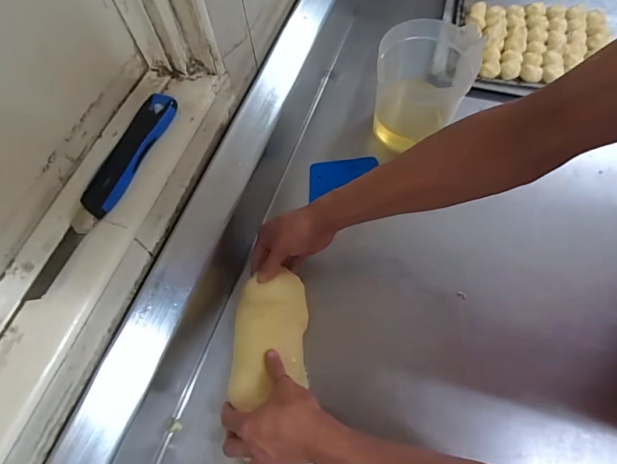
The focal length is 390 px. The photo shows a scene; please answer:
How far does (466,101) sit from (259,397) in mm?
591

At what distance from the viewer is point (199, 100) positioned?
1.437 ft

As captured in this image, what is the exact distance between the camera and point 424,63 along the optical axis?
0.617 metres

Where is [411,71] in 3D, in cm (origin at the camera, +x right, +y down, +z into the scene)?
(16.5, -25.7, 62.2)

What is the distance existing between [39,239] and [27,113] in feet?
0.363

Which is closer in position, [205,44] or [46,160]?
[46,160]

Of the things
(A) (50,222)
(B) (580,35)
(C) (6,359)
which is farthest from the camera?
(B) (580,35)

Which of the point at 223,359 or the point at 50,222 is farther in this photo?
the point at 223,359

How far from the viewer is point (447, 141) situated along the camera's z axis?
15.50 inches

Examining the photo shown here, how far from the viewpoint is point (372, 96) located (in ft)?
2.369

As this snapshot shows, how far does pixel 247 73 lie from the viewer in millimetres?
512

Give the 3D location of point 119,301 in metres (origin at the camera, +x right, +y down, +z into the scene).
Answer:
(-0.186, 0.069, 0.381)

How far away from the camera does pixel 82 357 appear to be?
35.3 centimetres

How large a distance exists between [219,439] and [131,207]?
0.304m

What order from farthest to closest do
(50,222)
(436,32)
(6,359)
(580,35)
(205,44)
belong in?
(580,35) > (436,32) > (205,44) > (50,222) > (6,359)

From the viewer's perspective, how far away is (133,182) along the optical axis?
38.6cm

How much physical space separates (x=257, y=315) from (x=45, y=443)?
24.1 centimetres

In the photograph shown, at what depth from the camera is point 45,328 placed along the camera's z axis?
33.3 cm

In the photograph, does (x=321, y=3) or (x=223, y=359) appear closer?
(x=223, y=359)

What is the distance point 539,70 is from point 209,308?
69.1 cm

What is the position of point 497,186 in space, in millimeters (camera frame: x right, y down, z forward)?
(195, -47, 397)

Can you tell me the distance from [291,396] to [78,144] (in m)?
0.331

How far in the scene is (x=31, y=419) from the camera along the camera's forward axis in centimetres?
31.9
